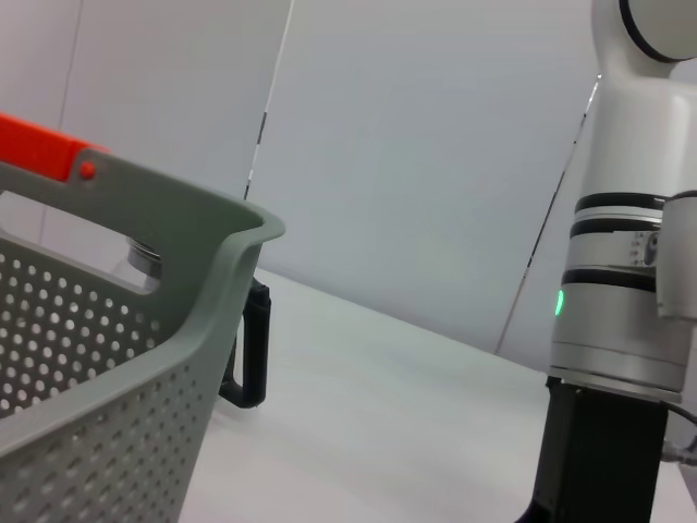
Input: Work out which of the surface at [309, 316] and the black handle @ [248, 349] is closer to the camera.
Output: the black handle @ [248, 349]
Input: Work out which of the surface at [302, 470] and the surface at [227, 241] is closer to the camera.
Output: the surface at [227, 241]
Input: Work out which of the surface at [160, 404] and the surface at [222, 123] is closer to the camera.
Output: the surface at [160, 404]
Input: Tell me how far into the scene the surface at [374, 173] sits, measured from the camera. No need to be exact.
Output: 85 centimetres
Input: distance camera the surface at [335, 26]
No need to be exact.
Output: 82 centimetres
